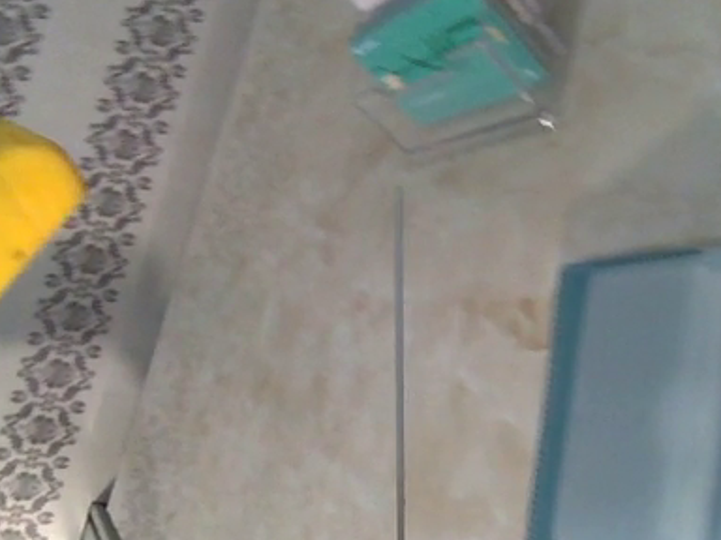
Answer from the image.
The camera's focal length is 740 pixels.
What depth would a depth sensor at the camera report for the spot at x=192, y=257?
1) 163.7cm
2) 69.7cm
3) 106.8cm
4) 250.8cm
2)
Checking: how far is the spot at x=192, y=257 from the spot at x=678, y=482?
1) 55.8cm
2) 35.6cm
1)
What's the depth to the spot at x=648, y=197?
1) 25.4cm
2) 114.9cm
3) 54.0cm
1)
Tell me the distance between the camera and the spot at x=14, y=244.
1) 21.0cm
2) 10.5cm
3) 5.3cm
1)
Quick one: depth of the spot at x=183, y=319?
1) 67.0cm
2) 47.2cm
1)
